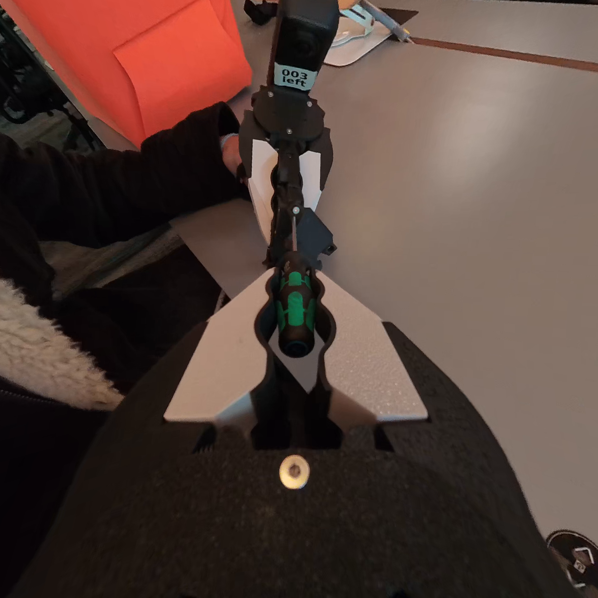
* **further back: the green-black screwdriver at (295, 312) or the spot at pixel (264, 448):** The spot at pixel (264, 448)
* **point-to-point distance the spot at pixel (140, 275)–the green-black screwdriver at (295, 312):** 37 cm
* **distance from camera to the spot at pixel (412, 231):** 30 cm
